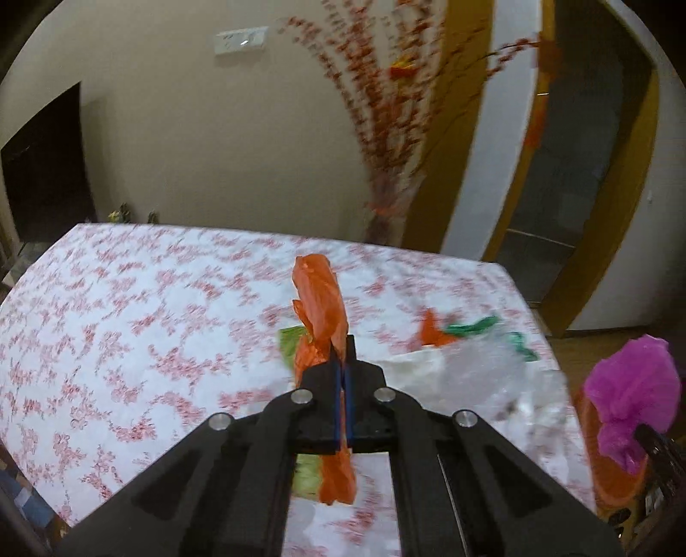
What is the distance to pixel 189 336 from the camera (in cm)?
29.2

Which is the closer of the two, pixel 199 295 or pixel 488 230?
pixel 199 295

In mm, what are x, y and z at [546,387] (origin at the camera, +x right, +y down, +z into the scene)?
(306, 159, 278)

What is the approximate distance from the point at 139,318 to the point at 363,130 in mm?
482

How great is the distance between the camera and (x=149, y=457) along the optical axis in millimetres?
164

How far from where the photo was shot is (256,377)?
0.268 m

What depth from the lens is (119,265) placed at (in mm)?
372

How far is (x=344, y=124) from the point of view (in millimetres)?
691

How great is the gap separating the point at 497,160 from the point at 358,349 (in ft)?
2.687

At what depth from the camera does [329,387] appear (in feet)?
0.279

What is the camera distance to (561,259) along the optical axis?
130.2 centimetres

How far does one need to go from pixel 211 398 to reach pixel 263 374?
0.066 metres

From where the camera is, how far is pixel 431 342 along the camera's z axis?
0.324m

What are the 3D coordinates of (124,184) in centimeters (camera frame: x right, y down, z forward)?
(-89.8, -39.7, 76.2)

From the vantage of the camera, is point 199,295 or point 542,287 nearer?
point 199,295

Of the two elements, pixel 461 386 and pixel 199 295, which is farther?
pixel 199 295

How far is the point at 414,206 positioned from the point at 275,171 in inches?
18.77

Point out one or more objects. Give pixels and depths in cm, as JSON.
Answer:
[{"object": "tabletop", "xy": [129, 309], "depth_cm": 30.3}, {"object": "orange plastic bag", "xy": [320, 300], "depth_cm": 11.6}]
